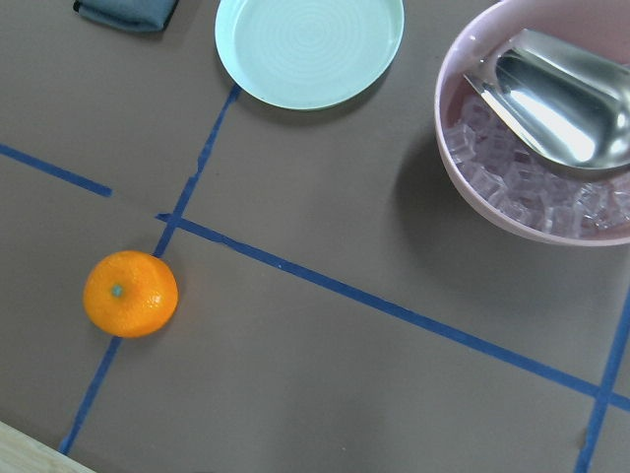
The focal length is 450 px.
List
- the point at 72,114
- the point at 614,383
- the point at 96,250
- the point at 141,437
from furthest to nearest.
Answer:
1. the point at 72,114
2. the point at 96,250
3. the point at 141,437
4. the point at 614,383

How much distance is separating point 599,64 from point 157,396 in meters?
0.45

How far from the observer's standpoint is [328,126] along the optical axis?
0.45 meters

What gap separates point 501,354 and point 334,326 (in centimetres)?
14.6

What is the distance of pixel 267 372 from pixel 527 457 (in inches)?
8.98

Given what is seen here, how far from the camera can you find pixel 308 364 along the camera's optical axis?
15.94 inches

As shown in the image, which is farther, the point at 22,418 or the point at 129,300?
the point at 22,418

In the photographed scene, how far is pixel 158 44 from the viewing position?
48.3 centimetres

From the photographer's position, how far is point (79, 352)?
1.401 feet

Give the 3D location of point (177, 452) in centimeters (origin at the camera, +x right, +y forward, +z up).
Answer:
(-12.2, 40.1, -19.3)

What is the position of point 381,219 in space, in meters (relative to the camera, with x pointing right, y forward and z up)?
(0.062, 0.424, 0.014)

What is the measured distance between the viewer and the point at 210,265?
1.415 feet

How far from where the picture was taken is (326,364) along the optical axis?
0.40 meters

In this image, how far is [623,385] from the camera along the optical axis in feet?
1.23

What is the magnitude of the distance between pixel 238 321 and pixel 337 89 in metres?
0.24

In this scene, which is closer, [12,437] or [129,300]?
[129,300]

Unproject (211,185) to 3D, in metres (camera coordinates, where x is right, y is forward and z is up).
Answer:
(-0.102, 0.447, 0.048)

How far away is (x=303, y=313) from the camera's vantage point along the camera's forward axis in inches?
16.29

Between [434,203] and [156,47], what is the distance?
1.094 ft

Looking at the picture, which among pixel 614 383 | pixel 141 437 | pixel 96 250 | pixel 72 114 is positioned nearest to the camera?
pixel 614 383

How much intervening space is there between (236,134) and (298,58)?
9.9 cm

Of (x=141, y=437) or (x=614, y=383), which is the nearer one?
(x=614, y=383)

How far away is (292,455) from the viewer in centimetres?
39.1
